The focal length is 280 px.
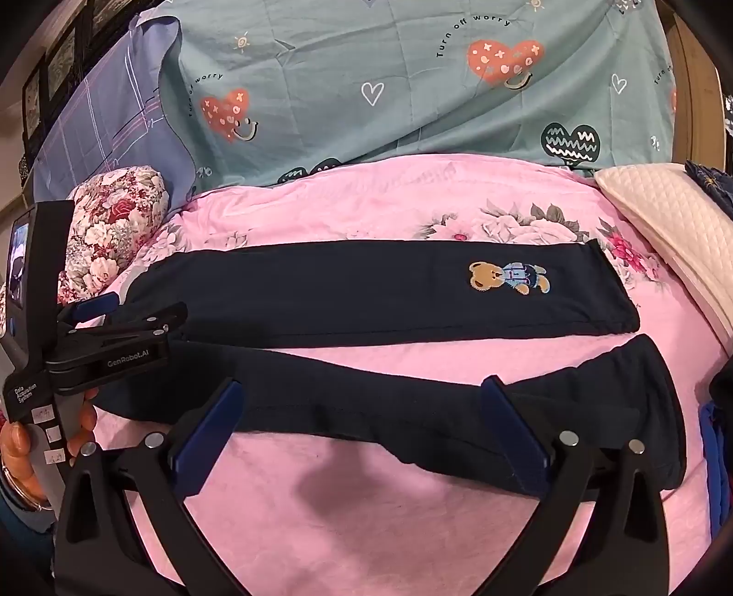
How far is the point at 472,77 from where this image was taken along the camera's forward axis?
36.5cm

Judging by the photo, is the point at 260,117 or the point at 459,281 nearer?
the point at 459,281

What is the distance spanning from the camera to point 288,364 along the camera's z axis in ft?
0.593

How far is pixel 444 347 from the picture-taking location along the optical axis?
21.0 cm

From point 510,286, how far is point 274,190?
42.9 centimetres

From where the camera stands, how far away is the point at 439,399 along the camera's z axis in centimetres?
14.9

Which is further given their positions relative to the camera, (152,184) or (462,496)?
(152,184)

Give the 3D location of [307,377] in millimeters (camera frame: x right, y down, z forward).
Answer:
(-37, 50, 173)

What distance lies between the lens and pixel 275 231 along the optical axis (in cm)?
38.4

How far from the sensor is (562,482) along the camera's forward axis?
4.6 cm

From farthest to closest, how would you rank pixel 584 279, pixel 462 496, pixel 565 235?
pixel 565 235
pixel 584 279
pixel 462 496

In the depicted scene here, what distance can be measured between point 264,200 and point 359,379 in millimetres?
421

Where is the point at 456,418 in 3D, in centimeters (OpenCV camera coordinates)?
(4.9, 6.5, 13.8)

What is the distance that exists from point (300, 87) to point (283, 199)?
24.4 cm

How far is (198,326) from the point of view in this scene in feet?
0.836

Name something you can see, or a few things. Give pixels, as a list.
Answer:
- cream quilted cushion [669, 229]

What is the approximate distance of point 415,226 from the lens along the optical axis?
34.8 centimetres

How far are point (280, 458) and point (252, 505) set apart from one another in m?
0.038
